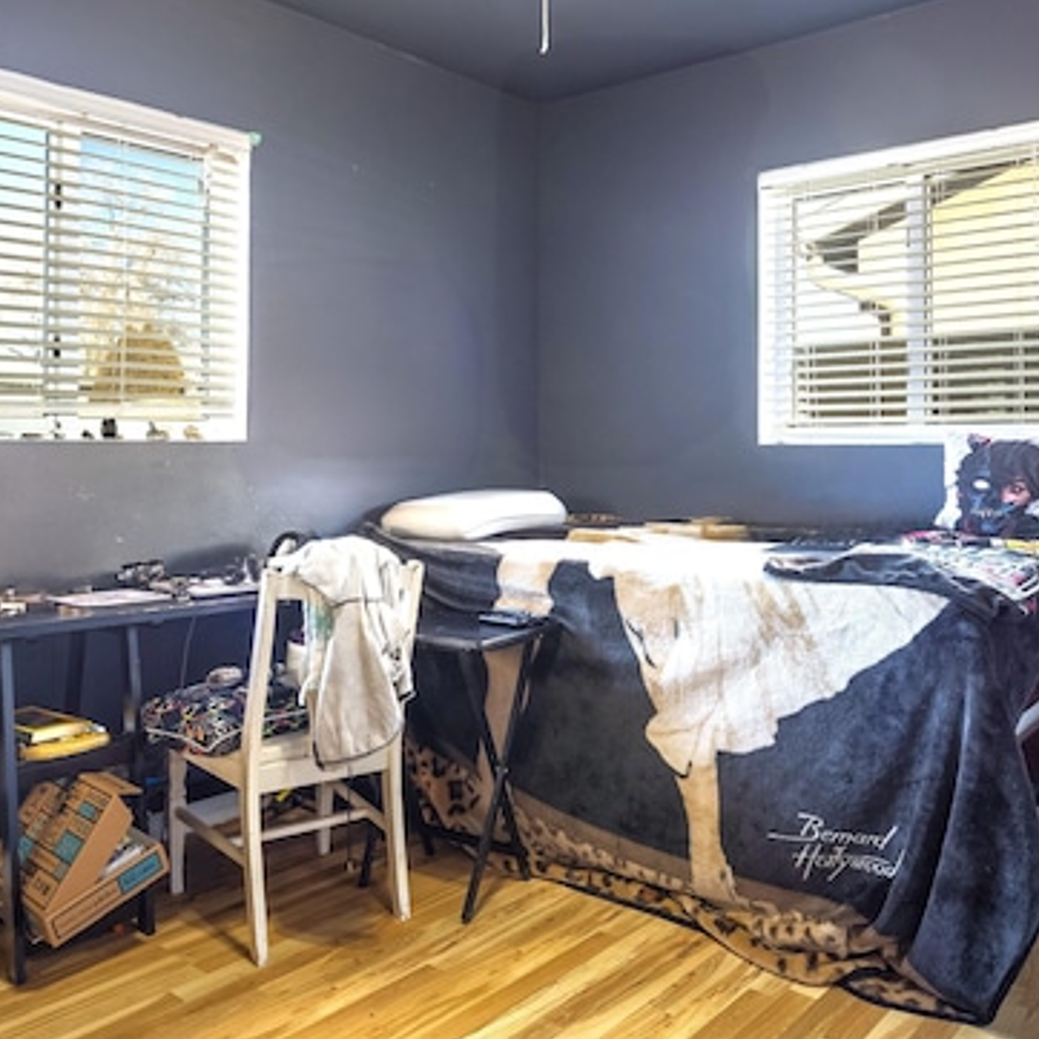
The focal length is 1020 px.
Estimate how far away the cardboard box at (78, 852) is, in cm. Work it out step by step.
Edge pixels: (61, 780), (60, 911)
Real size ≈ 30.4 cm
Apparent size = √((61 - 60)² + (911 - 780)²) = 131 px
Depth = focal length × real size / apparent size = 1020 × 30.4 / 131 = 236.7 cm
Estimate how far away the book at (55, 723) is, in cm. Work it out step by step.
Edge pixels: (16, 734), (104, 726)
Real size ≈ 21.5 cm
Apparent size = √((104 - 16)² + (734 - 726)²) = 88 px
Depth = focal length × real size / apparent size = 1020 × 21.5 / 88 = 249.2 cm
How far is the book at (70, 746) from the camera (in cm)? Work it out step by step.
Edge pixels: (18, 757), (111, 737)
Real size ≈ 22.2 cm
Apparent size = √((111 - 18)² + (757 - 737)²) = 95 px
Depth = focal length × real size / apparent size = 1020 × 22.2 / 95 = 238.4 cm
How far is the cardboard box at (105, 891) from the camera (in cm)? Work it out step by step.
Edge pixels: (28, 929), (164, 848)
Real size ≈ 37.3 cm
Apparent size = √((164 - 28)² + (929 - 848)²) = 158 px
Depth = focal length × real size / apparent size = 1020 × 37.3 / 158 = 240.8 cm
